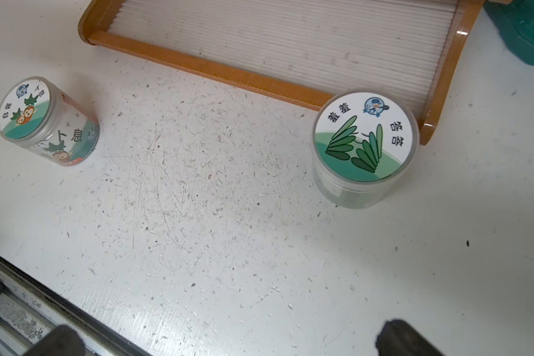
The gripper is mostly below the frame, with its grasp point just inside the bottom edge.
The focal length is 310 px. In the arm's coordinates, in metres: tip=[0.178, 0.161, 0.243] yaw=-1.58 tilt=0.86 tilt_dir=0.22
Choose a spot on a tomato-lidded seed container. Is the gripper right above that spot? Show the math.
Tomato-lidded seed container: at (44, 122)
Going straight down, the gripper lands at: (286, 311)
Error right in the picture ≈ -0.263 m
Error up in the picture ≈ 0.191 m
Picture right, in the arm's axes = (cos(yaw), sin(yaw)) = (cos(-1.58), sin(-1.58)) = (-0.009, -1.000)
Picture up, in the arm's axes = (-sin(yaw), cos(yaw)) = (1.000, -0.009)
Move = error right * picture right + error up * picture up = -0.263 * (-0.009, -1.000) + 0.191 * (1.000, -0.009) = (0.193, 0.261) m
New position = tip + move = (0.178, 0.161) + (0.193, 0.261) = (0.371, 0.422) m
Length of the move = sqrt(0.193^2 + 0.261^2) = 0.325 m
Lined up (within 0.02 m)? 0.325 >= 0.02, so no
